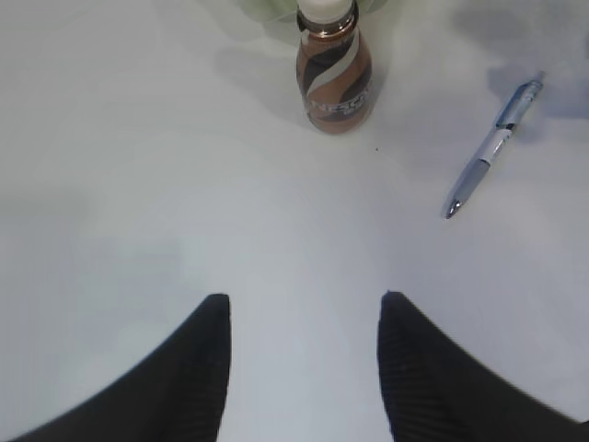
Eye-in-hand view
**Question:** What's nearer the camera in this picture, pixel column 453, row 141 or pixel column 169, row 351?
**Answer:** pixel column 169, row 351

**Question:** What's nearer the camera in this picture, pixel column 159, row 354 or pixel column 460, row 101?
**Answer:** pixel column 159, row 354

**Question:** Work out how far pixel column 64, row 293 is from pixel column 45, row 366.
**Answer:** about 6.3 centimeters

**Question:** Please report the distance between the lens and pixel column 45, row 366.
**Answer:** about 39.6 centimeters

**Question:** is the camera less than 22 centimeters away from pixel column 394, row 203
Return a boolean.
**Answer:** false

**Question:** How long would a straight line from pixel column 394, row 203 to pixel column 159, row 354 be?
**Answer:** about 31.7 centimeters

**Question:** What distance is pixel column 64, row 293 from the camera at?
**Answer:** about 40.8 centimeters

